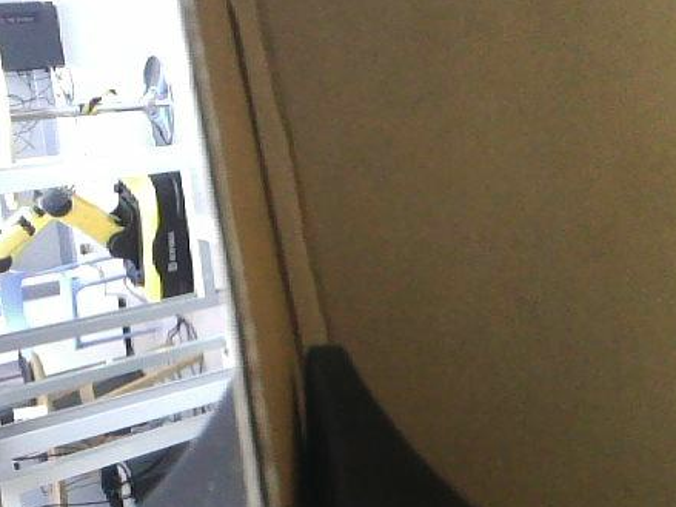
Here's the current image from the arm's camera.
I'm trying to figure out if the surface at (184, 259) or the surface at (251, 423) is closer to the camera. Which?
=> The surface at (251, 423)
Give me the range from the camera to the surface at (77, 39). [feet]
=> About 13.9ft
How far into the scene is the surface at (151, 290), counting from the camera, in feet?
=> About 9.0ft
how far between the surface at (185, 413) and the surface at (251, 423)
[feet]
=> About 6.2ft
